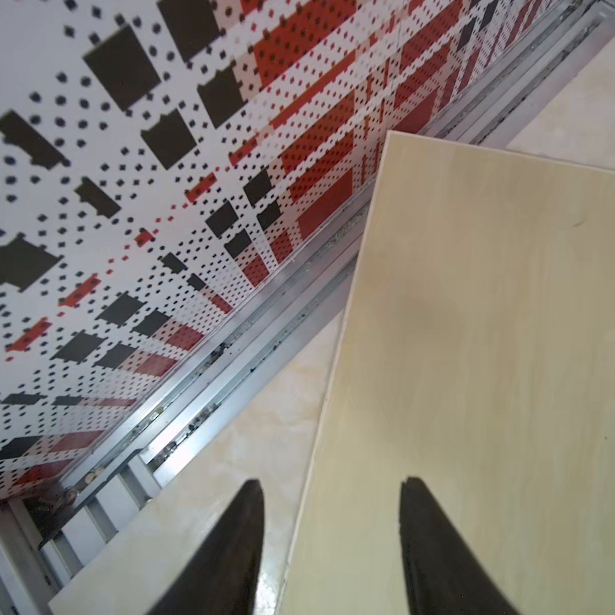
What lateral correction lines the TCP up with the pale board located at <579, 372>? right 17.4cm
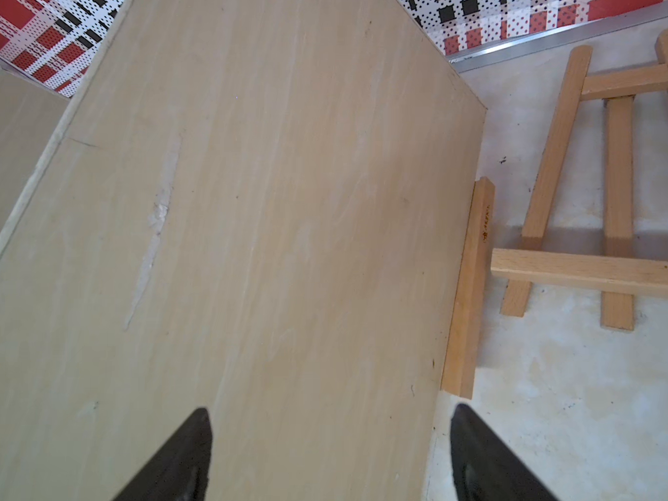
What lateral correction lines the TCP up with the bare easel located at <615, 197>? right 26.5cm
